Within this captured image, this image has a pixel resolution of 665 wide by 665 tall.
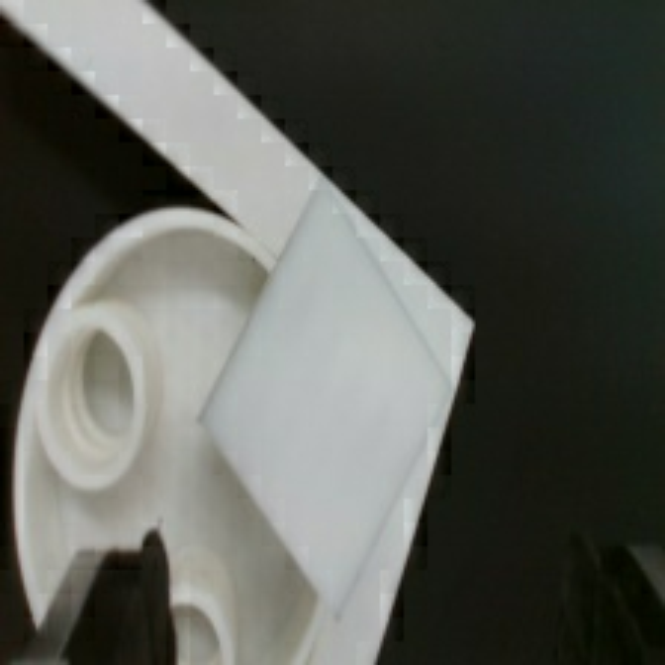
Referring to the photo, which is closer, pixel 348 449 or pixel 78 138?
pixel 348 449

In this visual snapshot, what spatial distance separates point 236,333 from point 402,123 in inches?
3.06

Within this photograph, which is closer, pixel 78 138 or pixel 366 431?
pixel 366 431

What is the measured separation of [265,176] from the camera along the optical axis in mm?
147

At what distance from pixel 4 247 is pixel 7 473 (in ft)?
0.150

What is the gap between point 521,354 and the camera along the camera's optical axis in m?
0.194

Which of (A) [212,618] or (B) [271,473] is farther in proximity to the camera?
(A) [212,618]

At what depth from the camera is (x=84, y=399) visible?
161 millimetres

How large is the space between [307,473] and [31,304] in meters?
0.129

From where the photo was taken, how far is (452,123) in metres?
0.184

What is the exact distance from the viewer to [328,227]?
9.0 cm

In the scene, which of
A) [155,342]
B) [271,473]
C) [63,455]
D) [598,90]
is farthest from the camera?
[598,90]

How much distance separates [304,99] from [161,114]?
0.055m

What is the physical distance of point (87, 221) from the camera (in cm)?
16.8

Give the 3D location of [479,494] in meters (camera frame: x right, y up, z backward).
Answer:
(0.059, -0.039, -0.196)

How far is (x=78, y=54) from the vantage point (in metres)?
0.137

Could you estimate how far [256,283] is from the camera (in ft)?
0.543

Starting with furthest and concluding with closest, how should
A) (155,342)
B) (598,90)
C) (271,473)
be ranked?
1. (598,90)
2. (155,342)
3. (271,473)

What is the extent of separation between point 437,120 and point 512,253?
0.043m

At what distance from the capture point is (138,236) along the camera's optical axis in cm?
14.3

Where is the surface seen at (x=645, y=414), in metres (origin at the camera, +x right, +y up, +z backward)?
(0.133, -0.021, -0.203)

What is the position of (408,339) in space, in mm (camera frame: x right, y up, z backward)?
(14, -1, -92)
